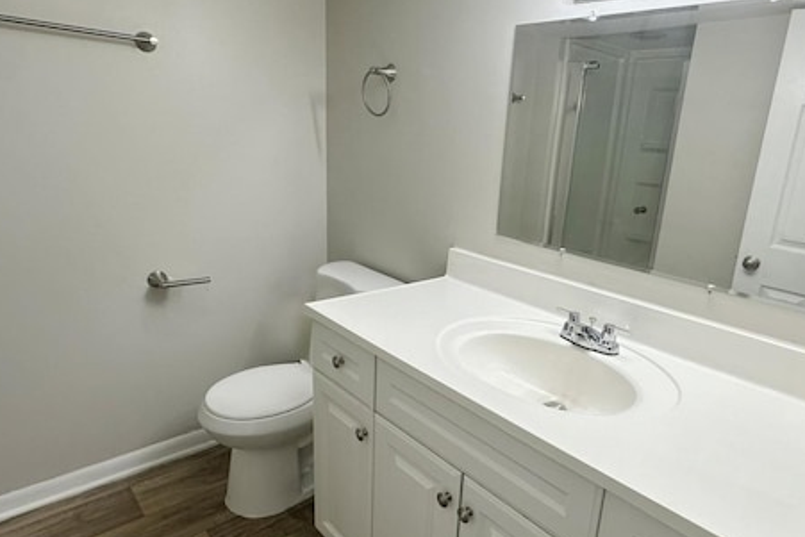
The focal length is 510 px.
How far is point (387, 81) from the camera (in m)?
1.932
